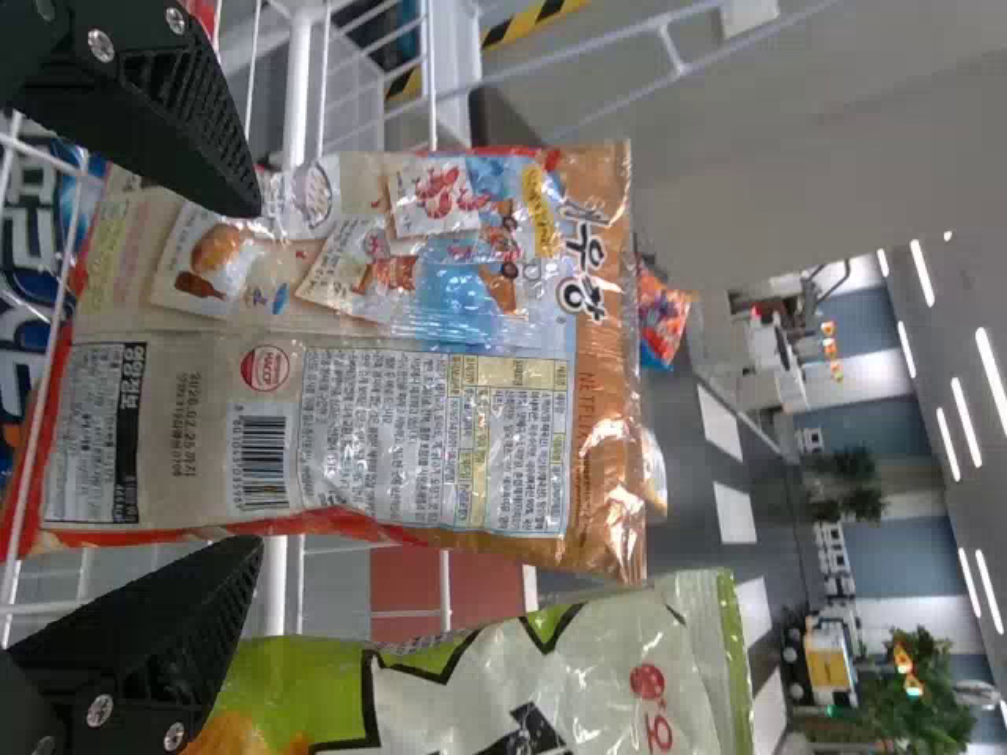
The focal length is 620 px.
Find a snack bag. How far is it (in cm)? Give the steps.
Location: (260, 420)
Edge pixels: (57, 363), (636, 363)
Apparent size = 636 - 57 = 579 px
Real size: about 20.3 cm
Depth = focal length * real size / apparent size = 620 * 20.3 / 579 = 21.7 cm
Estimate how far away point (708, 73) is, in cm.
139.8
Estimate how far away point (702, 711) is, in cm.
17.2
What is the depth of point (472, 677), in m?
0.185
